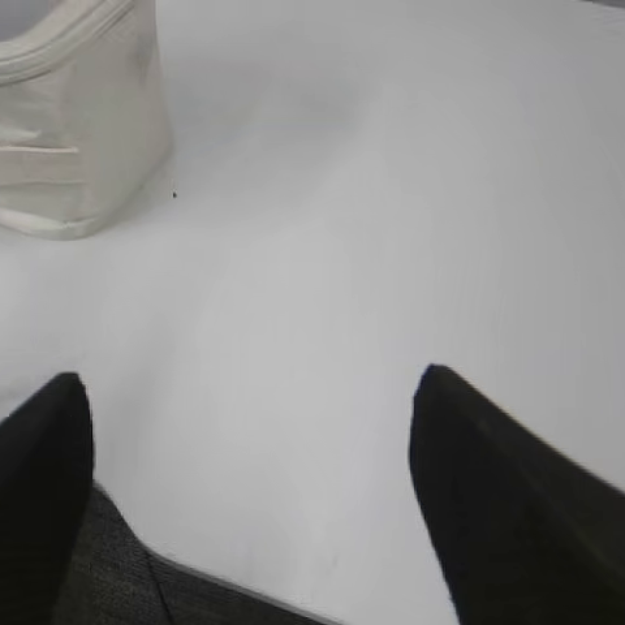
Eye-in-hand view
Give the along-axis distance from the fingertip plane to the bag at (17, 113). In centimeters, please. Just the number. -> 25.8
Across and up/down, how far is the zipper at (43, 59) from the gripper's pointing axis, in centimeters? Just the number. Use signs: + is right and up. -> -10.2, 4.4
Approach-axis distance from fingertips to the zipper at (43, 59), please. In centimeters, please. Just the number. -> 24.7
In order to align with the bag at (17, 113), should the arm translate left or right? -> left
